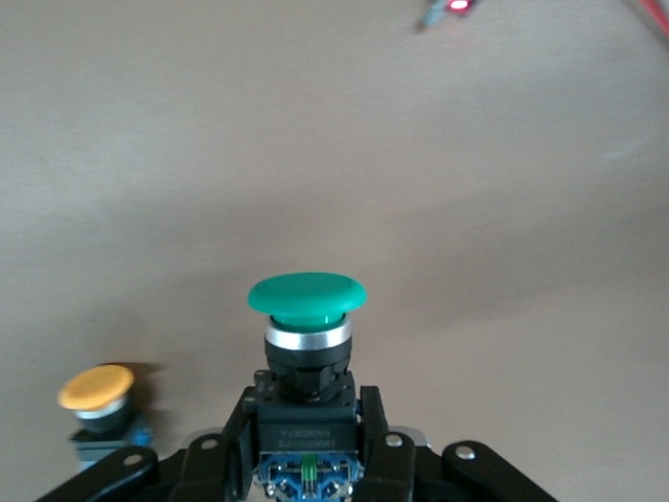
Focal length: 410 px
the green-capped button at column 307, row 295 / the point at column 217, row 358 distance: 16.8cm.
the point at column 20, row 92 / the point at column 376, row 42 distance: 19.6cm.
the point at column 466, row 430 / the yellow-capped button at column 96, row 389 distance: 24.8cm.
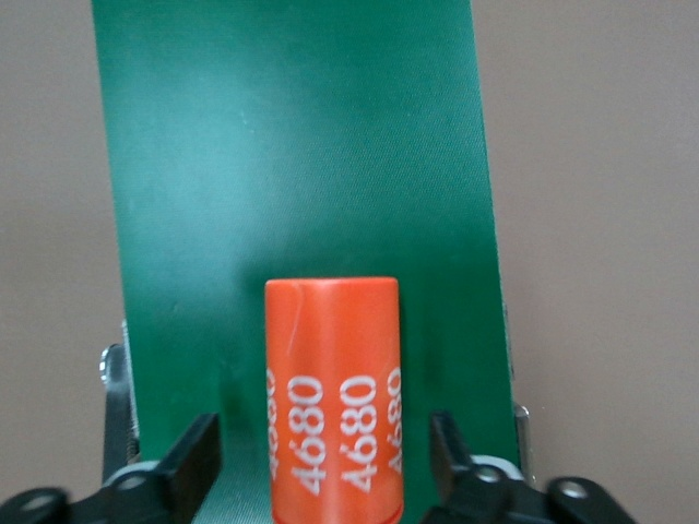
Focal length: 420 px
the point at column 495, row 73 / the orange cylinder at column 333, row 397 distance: 21.3cm.
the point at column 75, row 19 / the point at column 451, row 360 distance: 26.5cm.
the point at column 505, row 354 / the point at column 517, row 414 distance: 2.6cm.
